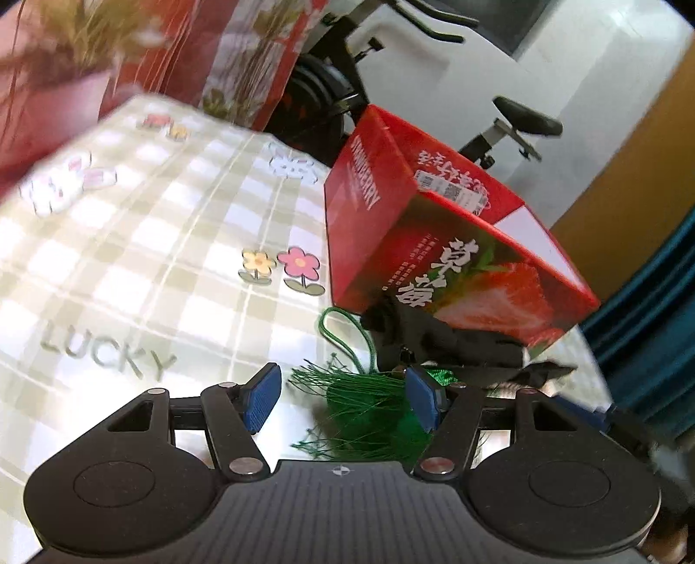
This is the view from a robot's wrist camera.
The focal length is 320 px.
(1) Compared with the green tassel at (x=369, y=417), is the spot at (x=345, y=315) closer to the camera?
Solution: No
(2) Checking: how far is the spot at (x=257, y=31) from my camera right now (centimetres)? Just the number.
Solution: 52.0
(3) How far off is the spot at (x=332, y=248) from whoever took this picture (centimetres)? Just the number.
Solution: 31.8
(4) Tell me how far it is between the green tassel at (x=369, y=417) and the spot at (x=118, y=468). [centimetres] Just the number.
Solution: 14.4
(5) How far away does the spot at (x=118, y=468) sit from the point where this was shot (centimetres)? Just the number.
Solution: 4.9
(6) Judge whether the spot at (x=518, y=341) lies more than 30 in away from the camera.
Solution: No
